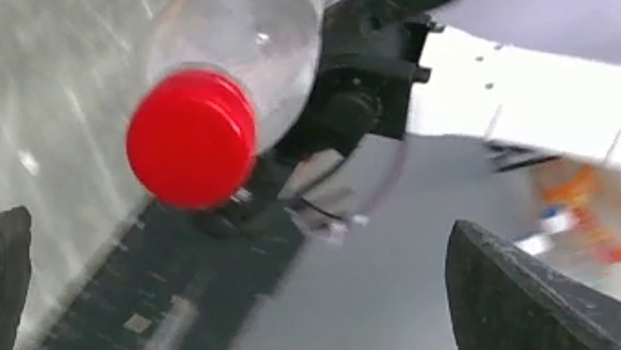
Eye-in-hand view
How much jaw opening does the cap seen at <191, 138> require? Answer in a sentence.
Answer:
A grasp on the cap seen at <191, 138> requires a jaw opening of about 1.2 inches.
At what distance from the camera does the cap seen at <191, 138> appear? Answer in a sentence.
Answer:
Along the camera's viewing axis, the cap seen at <191, 138> is 6.8 inches out.
